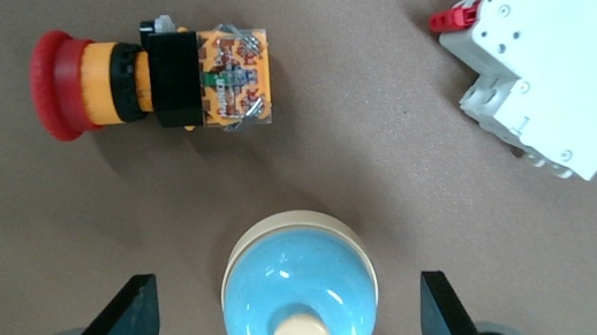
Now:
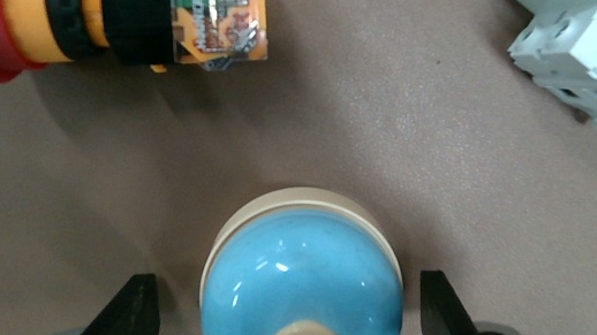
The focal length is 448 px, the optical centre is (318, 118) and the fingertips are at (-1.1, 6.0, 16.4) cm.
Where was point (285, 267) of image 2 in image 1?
[287, 274]
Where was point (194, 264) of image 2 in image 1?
[216, 270]
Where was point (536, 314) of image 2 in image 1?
[485, 307]
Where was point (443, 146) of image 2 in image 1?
[409, 177]
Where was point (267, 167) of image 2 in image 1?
[273, 194]
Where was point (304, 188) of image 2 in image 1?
[301, 211]
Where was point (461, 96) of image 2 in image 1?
[423, 138]
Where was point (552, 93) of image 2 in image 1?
[495, 135]
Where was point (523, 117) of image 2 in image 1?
[473, 154]
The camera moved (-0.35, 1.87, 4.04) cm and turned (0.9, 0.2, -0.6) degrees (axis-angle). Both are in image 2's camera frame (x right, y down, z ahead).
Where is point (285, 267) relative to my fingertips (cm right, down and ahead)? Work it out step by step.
Match in image 1: (287, 274)
Lens distortion: small
Corrected for the turn = (287, 274) rotated by (-0.9, -0.2, 0.6) degrees = (284, 282)
Shift in y = 282 − 267 = 15 px
Pixels from centre = 282 − 118 = 164 px
Depth = (focal length × move down − pixels from centre × move ahead) ÷ shift = (448 × 1.87 − 164 × 4.04) ÷ 15 = (837.76 − 662.56) ÷ 15 = 175.2 ÷ 15 = 11.7 cm
Right of the camera = (x − centre x) × depth ÷ focal length = (285 − 318) × 11.7 ÷ 448 = -0.9 cm
Down from the camera = (y − centre y) × depth ÷ focal length = (267 − 118) × 11.7 ÷ 448 = 3.9 cm
From the fingertips = (right, down, depth) − fingertips = (-0.9, 3.9, 11.7) − (-1.1, 6.0, 16.4) = (0.2, -2.1, -4.7) cm
Between the fingers? no
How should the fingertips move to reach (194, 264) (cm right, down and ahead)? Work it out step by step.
Match in image 1: (216, 270)
Lens distortion: small
Corrected for the turn = (216, 270) rotated by (-0.9, -0.2, 0.6) degrees = (212, 277)
Shift in x = 212 − 194 = 18 px
Pixels from centre = 212 − 318 = -106 px
Depth = (focal length × move right − pixels from centre × move ahead) ÷ shift = (448 × (-0.35) − (-106) × 4.04) ÷ 18 = (-156.8 − (-428.24)) ÷ 18 = 271.44 ÷ 18 = 15.1 cm
Right of the camera = (x − centre x) × depth ÷ focal length = (194 − 318) × 15.1 ÷ 448 = -4.2 cm
Down from the camera = (y − centre y) × depth ÷ focal length = (264 − 118) × 15.1 ÷ 448 = 4.9 cm
From the fingertips = (right, down, depth) − fingertips = (-4.2, 4.9, 15.1) − (-1.1, 6.0, 16.4) = (-3.1, -1.1, -1.3) cm
Between the fingers? maybe
